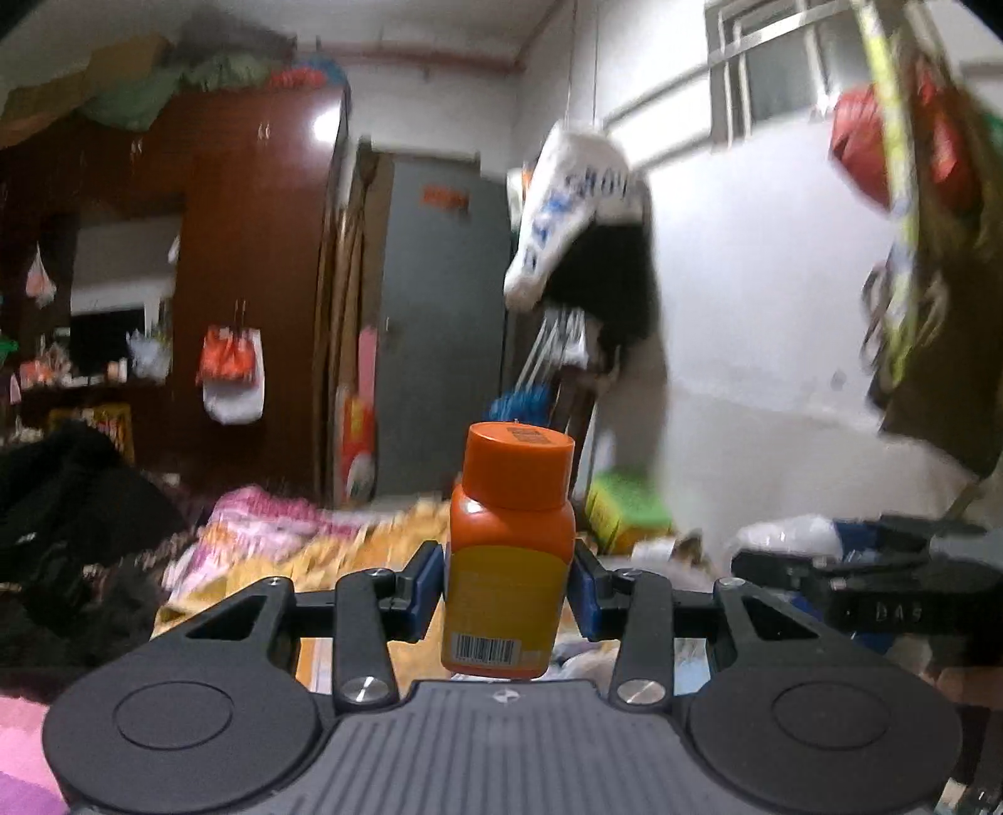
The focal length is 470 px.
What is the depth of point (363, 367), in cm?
252.4
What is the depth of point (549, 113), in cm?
198.0
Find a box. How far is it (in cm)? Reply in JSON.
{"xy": [625, 513], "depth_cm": 121.2}
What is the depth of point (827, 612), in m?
0.15
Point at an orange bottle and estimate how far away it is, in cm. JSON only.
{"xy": [509, 550], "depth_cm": 12.2}
